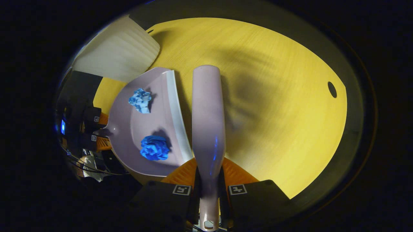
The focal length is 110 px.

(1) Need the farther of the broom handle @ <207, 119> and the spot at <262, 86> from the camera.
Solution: the spot at <262, 86>
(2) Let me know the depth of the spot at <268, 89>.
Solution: 15.5 centimetres
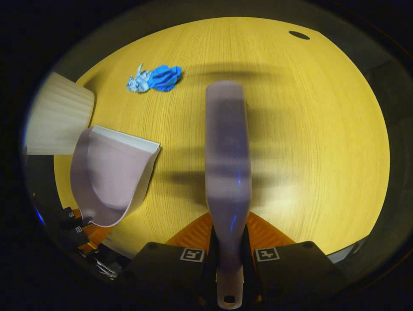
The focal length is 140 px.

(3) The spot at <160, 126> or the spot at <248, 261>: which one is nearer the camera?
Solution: the spot at <248, 261>
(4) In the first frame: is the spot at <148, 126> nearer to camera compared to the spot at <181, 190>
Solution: no
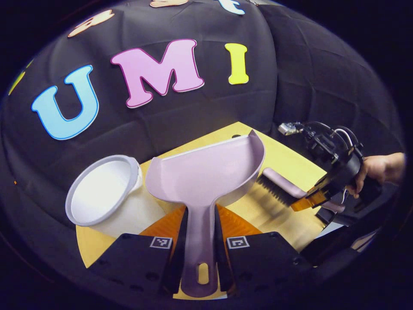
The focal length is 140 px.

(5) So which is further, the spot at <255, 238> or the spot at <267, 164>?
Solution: the spot at <267, 164>
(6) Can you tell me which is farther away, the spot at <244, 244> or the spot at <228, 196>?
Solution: the spot at <228, 196>
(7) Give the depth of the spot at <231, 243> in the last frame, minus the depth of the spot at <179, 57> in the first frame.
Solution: -13.1 centimetres
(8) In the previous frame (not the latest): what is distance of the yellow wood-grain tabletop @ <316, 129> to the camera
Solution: 12.3 centimetres
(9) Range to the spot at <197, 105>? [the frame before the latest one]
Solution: 15.5 centimetres
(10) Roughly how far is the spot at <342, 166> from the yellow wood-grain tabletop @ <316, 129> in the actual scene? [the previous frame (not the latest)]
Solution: 6.8 centimetres
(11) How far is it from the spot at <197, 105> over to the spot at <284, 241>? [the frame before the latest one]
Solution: 17.5 centimetres
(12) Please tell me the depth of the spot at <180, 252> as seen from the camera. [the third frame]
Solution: 7.0 centimetres
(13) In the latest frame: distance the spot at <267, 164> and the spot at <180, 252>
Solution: 51.4 centimetres
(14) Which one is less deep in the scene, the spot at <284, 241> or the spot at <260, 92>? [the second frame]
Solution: the spot at <284, 241>
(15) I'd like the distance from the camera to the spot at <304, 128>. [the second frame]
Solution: 12.7 centimetres
